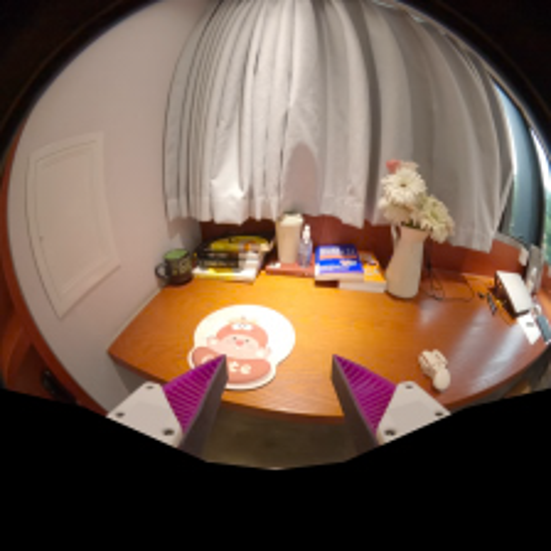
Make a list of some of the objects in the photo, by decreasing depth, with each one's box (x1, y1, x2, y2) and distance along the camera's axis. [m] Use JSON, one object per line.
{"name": "blue book", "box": [315, 244, 364, 280], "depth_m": 0.656}
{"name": "clear plastic bottle", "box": [298, 224, 312, 266], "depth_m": 0.647}
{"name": "beige cup", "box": [276, 214, 303, 263], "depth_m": 0.640}
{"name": "dark green mug", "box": [155, 248, 192, 285], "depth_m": 0.613}
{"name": "yellow book", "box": [339, 251, 386, 293], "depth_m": 0.596}
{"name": "white flower vase", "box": [386, 226, 428, 298], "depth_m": 0.542}
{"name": "white flower", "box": [379, 197, 411, 224], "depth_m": 0.469}
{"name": "pink cartoon mouse pad", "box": [187, 305, 295, 389], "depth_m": 0.452}
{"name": "white flower", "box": [411, 194, 455, 244], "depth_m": 0.414}
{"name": "white flower", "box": [381, 167, 426, 209], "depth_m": 0.412}

